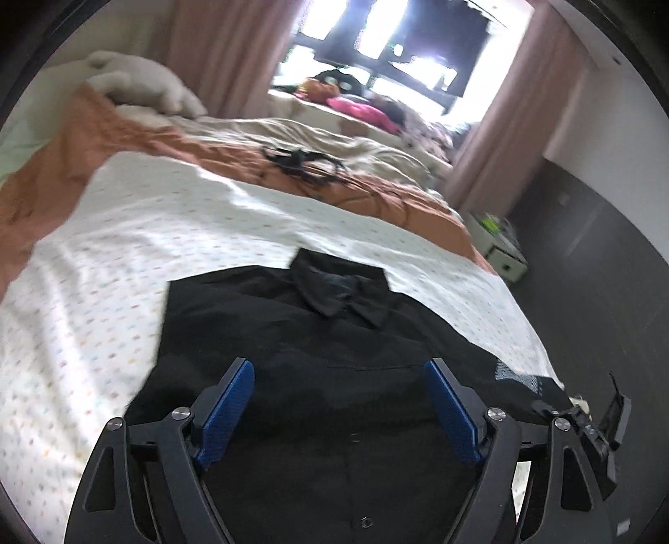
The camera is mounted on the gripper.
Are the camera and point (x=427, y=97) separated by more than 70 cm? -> yes
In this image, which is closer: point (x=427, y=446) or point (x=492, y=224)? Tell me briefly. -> Point (x=427, y=446) is nearer.
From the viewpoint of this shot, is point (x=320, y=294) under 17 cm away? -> no
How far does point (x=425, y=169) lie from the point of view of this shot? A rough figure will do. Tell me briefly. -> 104 cm or so.
